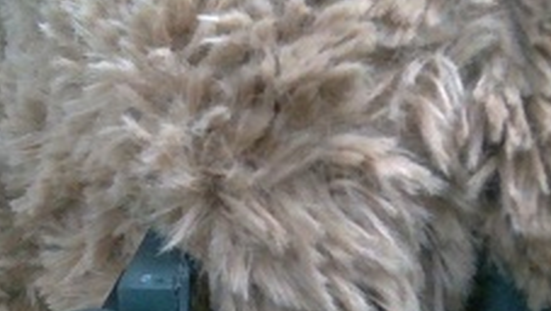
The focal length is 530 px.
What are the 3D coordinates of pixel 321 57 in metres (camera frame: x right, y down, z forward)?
(0.006, -0.013, 0.073)

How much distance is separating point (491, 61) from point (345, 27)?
0.064ft

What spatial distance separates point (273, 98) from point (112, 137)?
0.03m

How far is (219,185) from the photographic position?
0.247 ft

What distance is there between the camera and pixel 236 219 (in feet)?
0.24

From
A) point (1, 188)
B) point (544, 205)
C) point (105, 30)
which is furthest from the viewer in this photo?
point (1, 188)

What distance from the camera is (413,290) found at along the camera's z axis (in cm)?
7.1

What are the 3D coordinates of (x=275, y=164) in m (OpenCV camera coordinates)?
(0.000, 0.001, 0.074)

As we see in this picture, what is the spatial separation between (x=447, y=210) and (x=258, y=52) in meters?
0.03

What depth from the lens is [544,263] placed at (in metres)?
0.07

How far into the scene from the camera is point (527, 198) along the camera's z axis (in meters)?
0.07

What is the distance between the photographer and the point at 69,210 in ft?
0.31

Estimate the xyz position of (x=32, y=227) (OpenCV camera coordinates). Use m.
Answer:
(-0.048, 0.014, 0.102)

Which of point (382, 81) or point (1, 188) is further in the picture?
point (1, 188)

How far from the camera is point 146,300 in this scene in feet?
0.23

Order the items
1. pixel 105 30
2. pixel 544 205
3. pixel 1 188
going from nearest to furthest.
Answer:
pixel 544 205 < pixel 105 30 < pixel 1 188

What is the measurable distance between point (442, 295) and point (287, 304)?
0.074ft

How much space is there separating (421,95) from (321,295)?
2.9 centimetres

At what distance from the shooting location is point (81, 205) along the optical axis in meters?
0.09

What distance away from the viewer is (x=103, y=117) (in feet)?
0.28

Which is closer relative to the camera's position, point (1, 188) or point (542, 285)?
point (542, 285)

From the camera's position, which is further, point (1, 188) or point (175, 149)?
point (1, 188)

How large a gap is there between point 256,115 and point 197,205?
0.01 meters
